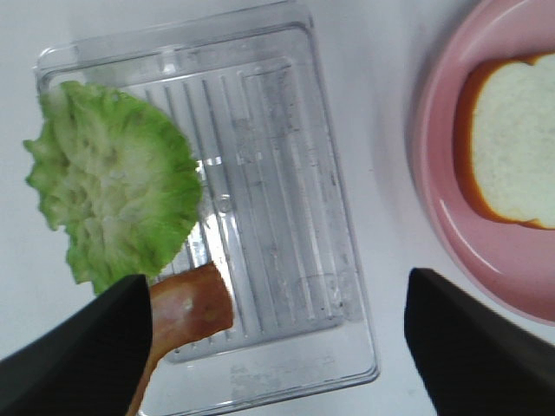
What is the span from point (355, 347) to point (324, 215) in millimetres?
89

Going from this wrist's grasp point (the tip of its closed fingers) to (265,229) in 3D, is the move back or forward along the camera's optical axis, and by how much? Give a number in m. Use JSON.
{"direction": "forward", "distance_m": 0.142}

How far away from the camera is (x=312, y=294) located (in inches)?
10.66

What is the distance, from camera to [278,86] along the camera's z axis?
0.253 m

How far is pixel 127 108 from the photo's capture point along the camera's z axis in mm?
239

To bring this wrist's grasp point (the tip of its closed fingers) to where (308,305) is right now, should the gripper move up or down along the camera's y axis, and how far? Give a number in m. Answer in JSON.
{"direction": "down", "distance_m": 0.042}

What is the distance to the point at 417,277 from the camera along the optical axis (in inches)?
4.39

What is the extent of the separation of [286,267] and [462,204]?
115 millimetres

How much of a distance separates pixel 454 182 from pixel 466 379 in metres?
0.188

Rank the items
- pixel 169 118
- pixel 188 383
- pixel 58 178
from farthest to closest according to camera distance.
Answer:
pixel 188 383 > pixel 169 118 > pixel 58 178

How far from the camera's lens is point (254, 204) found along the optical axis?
0.856 feet

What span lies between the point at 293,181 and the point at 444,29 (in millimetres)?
127

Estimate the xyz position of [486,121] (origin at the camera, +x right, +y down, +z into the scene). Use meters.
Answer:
(0.118, -0.038, 0.243)

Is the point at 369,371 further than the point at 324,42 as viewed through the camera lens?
Yes

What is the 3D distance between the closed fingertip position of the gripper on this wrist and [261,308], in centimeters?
15.5

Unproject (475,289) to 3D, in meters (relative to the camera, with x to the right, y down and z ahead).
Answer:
(0.128, 0.064, 0.277)

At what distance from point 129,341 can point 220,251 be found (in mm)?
160

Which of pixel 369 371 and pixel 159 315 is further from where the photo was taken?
pixel 369 371

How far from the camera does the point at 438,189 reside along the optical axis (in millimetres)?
255

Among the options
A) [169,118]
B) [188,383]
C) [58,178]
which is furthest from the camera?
[188,383]

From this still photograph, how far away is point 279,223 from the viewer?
0.263 meters

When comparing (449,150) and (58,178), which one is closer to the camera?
(58,178)

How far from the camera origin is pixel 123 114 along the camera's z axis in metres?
0.238

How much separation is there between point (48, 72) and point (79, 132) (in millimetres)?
30

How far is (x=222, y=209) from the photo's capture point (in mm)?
260

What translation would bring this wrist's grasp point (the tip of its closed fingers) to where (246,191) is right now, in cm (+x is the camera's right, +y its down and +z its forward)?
(-1.8, -3.0, 13.9)

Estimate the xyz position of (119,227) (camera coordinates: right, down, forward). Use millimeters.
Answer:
(-85, 21, 234)
